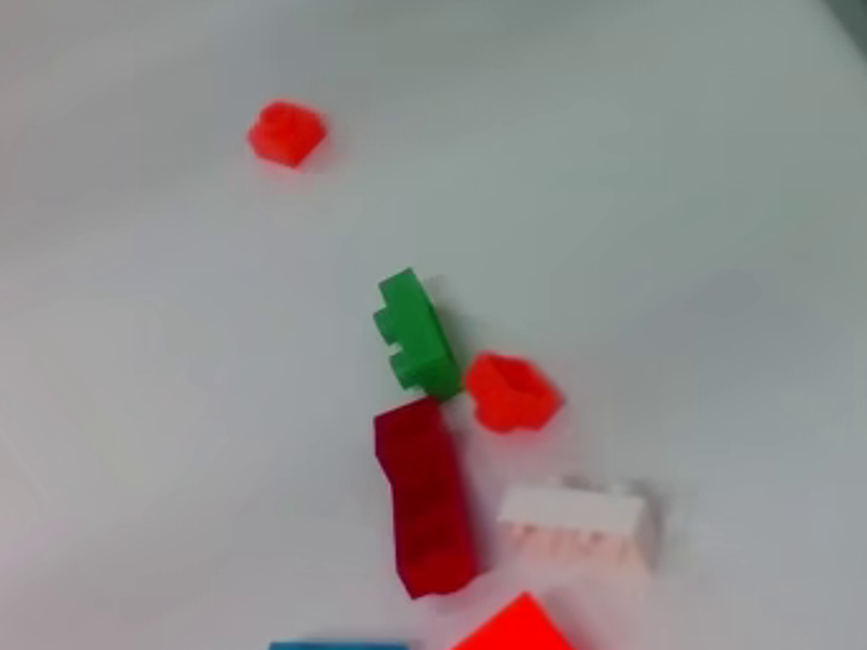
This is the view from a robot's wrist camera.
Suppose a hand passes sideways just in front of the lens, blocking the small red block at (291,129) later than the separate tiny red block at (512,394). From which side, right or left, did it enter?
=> Right
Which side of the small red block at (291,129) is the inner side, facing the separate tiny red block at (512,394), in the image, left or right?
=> Right
